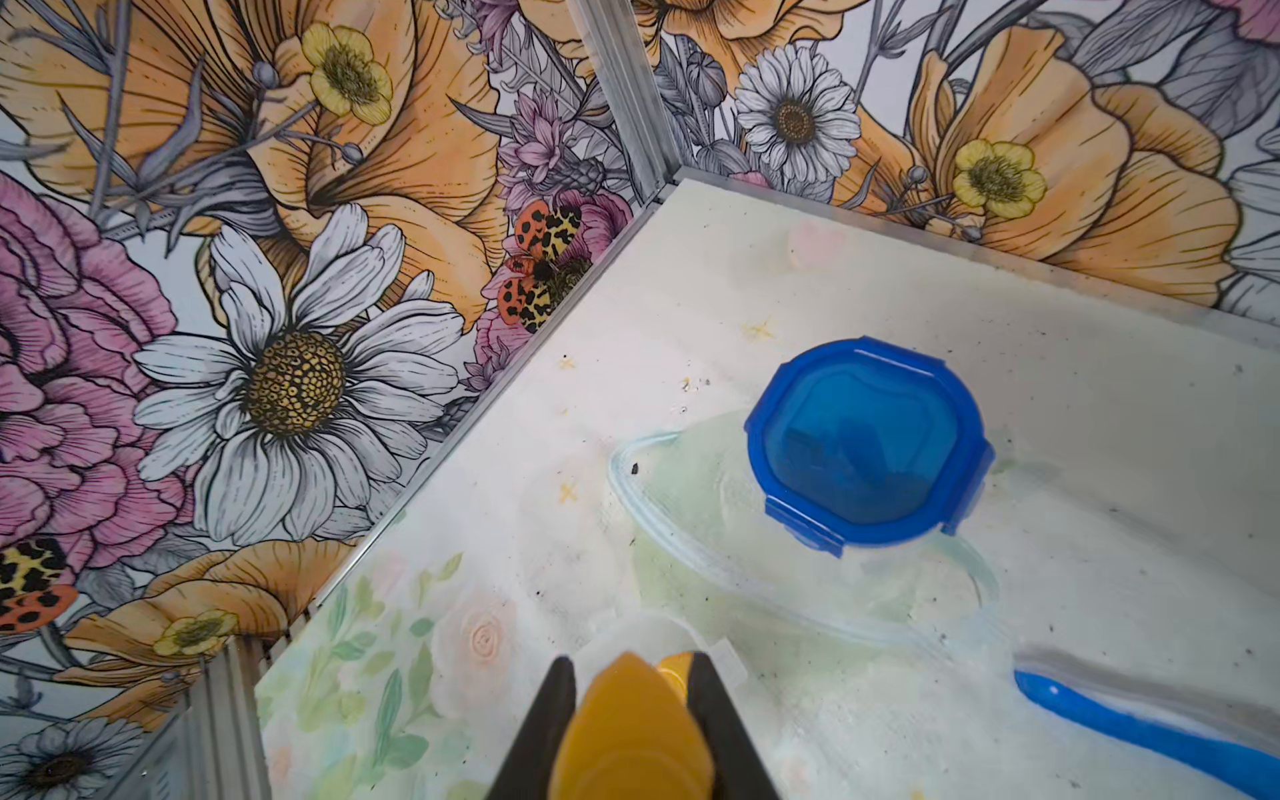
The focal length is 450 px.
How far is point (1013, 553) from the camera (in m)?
0.261
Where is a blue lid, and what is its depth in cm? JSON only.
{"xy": [869, 451], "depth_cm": 17.9}
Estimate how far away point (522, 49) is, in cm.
40.1
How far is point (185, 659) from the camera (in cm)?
46.9
